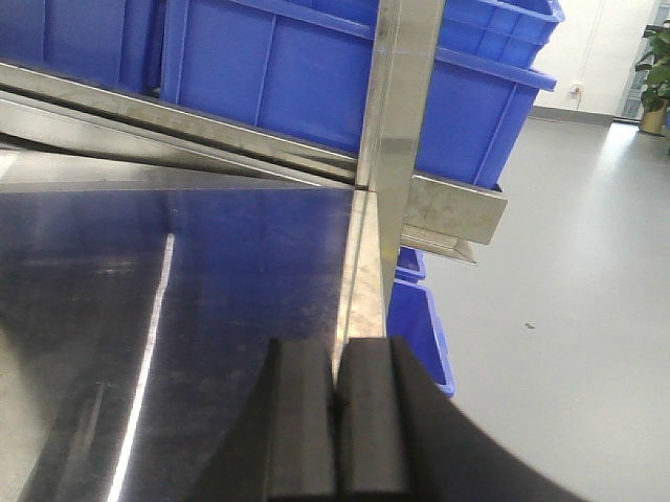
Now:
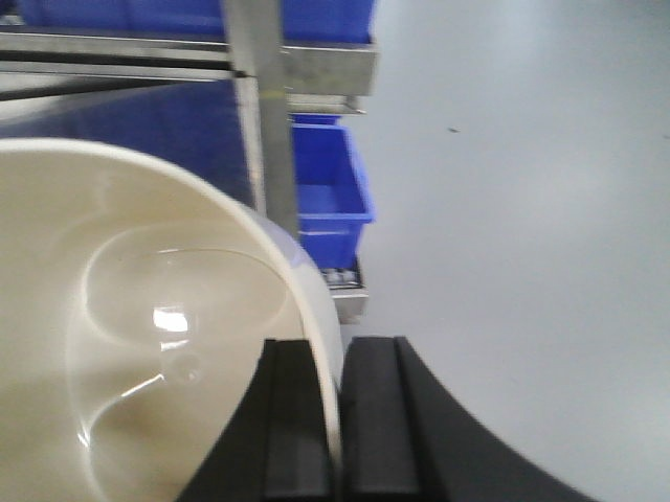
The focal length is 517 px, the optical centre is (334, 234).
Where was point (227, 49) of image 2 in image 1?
[356, 163]
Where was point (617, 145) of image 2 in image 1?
out of view
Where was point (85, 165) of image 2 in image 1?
moved
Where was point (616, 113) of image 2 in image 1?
out of view
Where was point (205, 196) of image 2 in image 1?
moved
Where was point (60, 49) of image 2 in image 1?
[190, 129]
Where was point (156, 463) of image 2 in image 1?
out of view
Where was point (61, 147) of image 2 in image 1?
moved
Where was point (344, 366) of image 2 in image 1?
on the gripper
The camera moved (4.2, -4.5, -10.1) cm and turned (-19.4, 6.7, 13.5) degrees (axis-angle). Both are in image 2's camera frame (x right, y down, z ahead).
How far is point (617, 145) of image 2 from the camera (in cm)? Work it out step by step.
Match in image 1: out of view, so can't triangulate
Depth by eye ≈ 186.0 cm
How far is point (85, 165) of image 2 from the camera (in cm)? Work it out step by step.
Match in image 1: it moved, so can't triangulate
Depth by eye ≈ 12.2 cm
